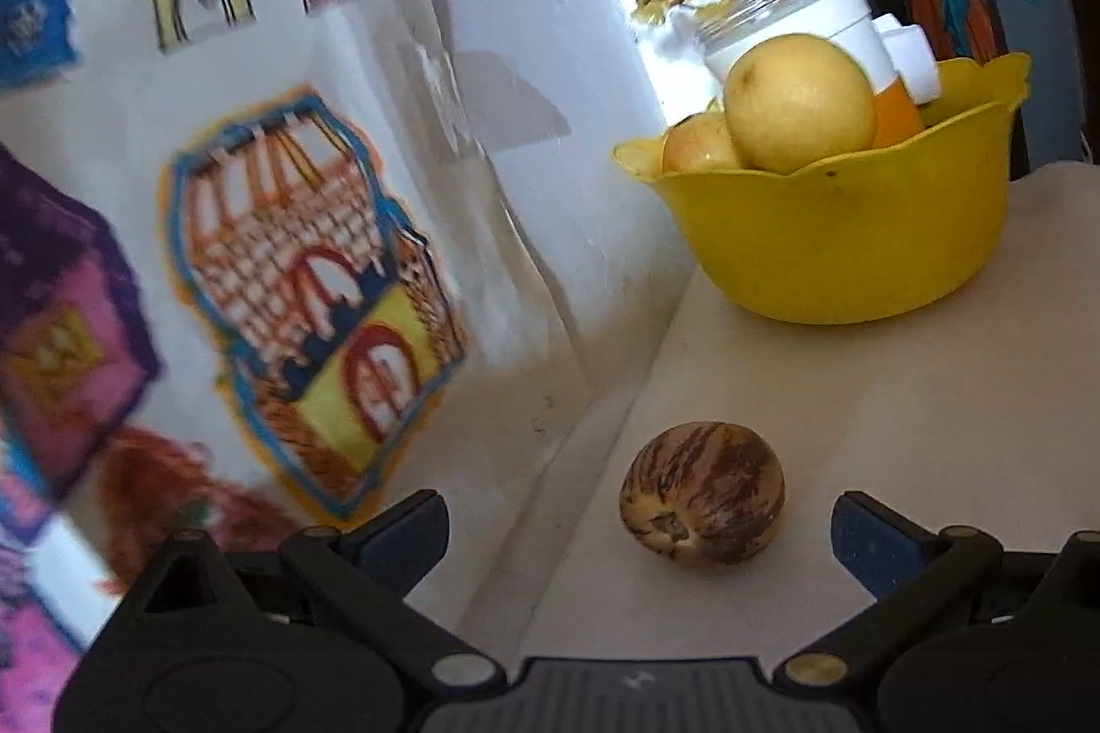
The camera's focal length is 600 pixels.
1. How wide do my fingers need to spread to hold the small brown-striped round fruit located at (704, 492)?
5.0 centimetres
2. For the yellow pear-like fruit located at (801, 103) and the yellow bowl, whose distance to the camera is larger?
The yellow bowl
